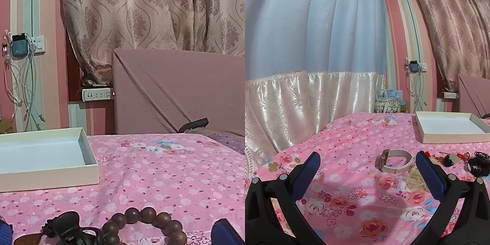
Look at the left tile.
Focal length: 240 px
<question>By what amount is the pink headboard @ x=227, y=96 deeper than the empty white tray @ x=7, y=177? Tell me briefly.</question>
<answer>Roughly 90.1 cm.</answer>
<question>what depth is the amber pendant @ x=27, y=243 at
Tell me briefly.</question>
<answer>Close to 22.1 cm.</answer>
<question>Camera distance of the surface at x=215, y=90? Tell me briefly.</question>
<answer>Looks like 122.1 cm.</answer>
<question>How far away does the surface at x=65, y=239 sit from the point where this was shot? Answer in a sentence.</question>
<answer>I'd say 20.3 cm.</answer>
